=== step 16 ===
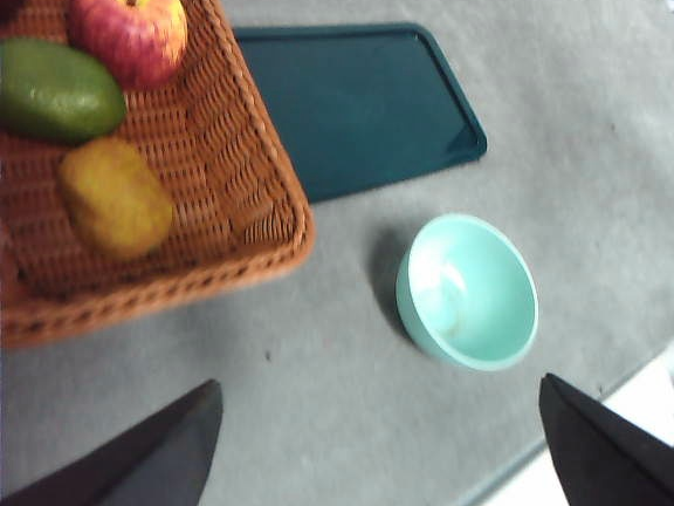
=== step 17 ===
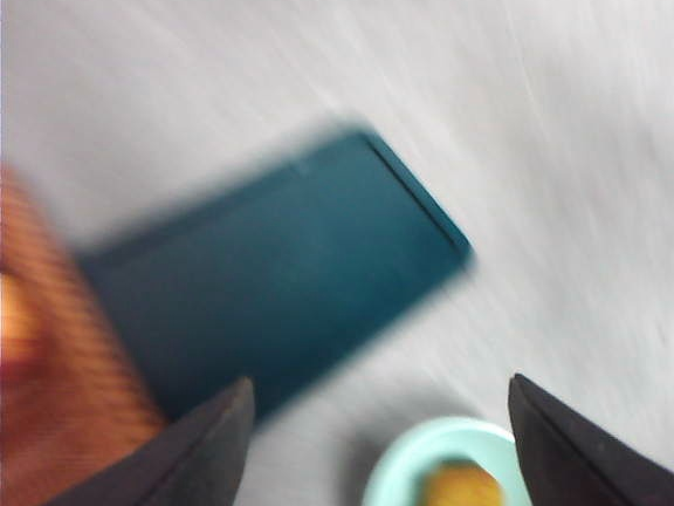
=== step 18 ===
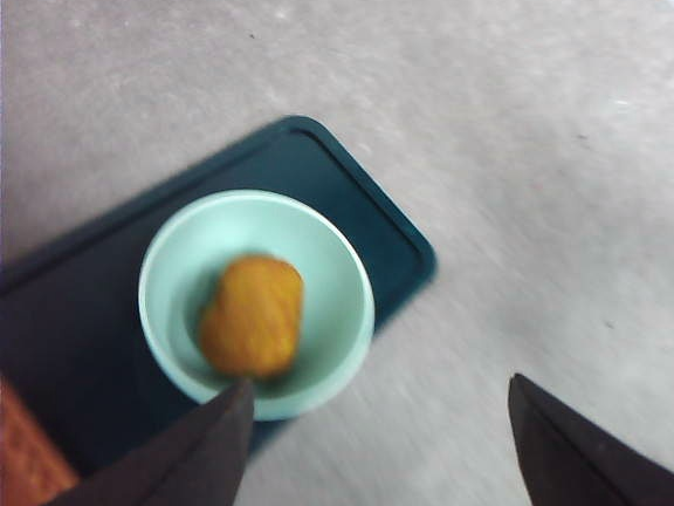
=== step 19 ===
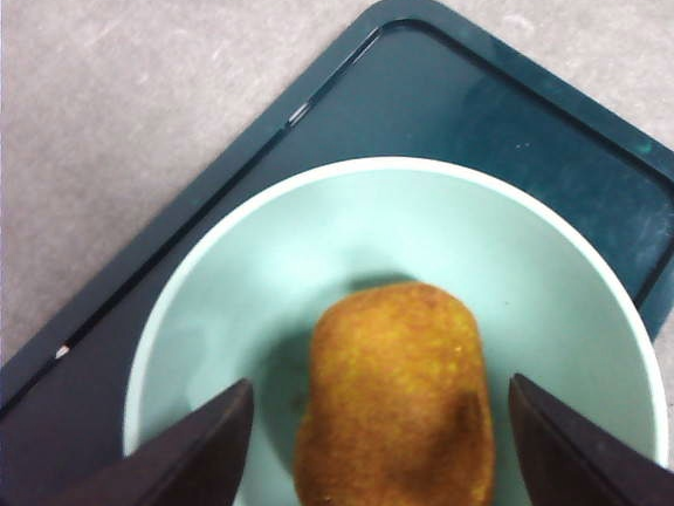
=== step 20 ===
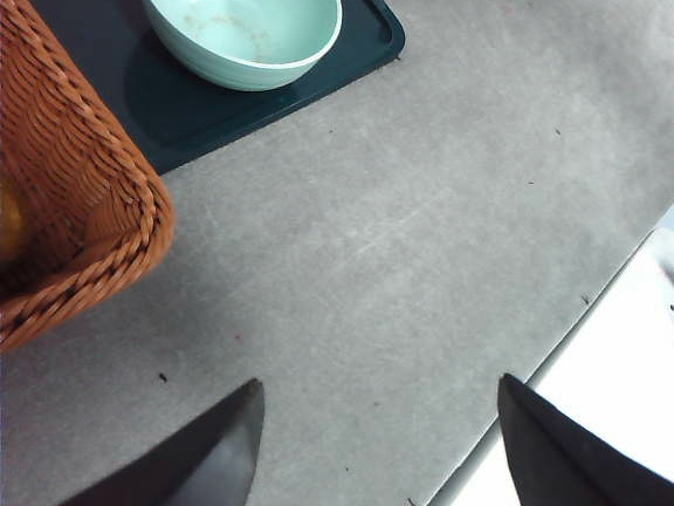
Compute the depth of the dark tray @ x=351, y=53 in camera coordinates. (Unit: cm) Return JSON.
{"answer_cm": 40.7}
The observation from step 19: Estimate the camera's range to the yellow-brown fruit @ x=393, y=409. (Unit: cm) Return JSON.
{"answer_cm": 13.1}
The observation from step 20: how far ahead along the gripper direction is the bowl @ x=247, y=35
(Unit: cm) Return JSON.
{"answer_cm": 29.8}
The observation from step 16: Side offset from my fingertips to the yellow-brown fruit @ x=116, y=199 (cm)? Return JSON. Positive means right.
{"right_cm": -14.9}
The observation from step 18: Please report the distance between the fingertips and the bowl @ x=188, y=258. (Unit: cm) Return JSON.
{"answer_cm": 21.9}
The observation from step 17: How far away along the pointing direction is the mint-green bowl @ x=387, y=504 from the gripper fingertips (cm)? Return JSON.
{"answer_cm": 16.1}
